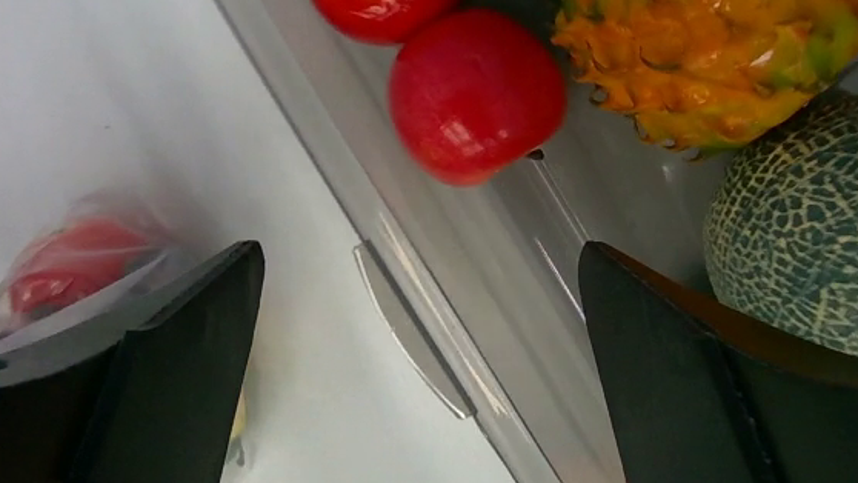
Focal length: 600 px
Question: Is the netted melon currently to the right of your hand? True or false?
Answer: true

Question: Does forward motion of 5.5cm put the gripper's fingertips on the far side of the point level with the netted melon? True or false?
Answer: true

